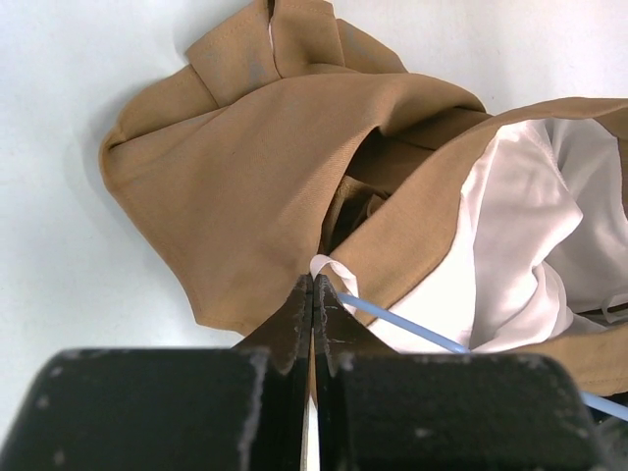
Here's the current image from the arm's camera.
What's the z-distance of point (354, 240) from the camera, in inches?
6.0 inches.

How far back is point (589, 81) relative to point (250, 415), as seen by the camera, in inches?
11.9 inches.

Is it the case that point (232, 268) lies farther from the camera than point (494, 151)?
No.

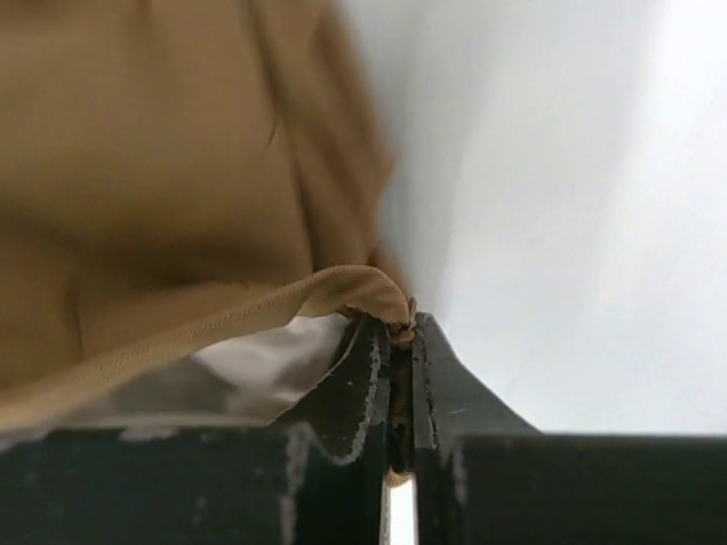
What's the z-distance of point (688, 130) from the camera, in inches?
7.2 inches.

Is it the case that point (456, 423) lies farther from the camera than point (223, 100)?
No.

